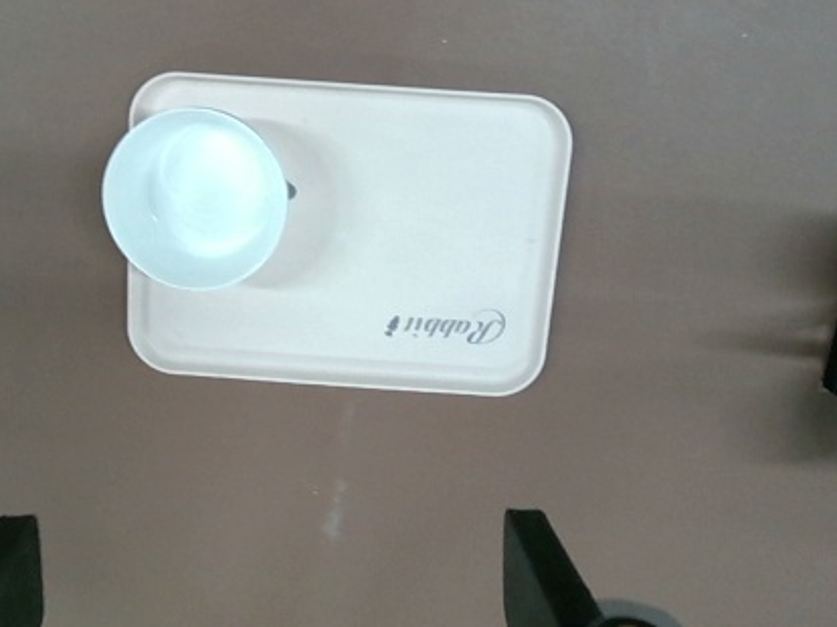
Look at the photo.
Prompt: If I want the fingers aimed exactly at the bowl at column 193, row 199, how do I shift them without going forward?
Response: Centering the claw on the bowl means moving it 0.083 meters to the left and 0.051 meters up.

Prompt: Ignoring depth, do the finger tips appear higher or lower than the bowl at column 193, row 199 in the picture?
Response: In the picture, the finger tips appear lower than the bowl at column 193, row 199.

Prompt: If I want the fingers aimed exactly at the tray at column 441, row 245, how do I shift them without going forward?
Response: Centering the claw on the tray means moving it 0.093 meters to the right and 0.017 meters up.

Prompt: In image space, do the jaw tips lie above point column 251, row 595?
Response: Yes.

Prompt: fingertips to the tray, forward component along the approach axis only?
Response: The approach depth from the fingertips to the tray is about 0.405 meters.

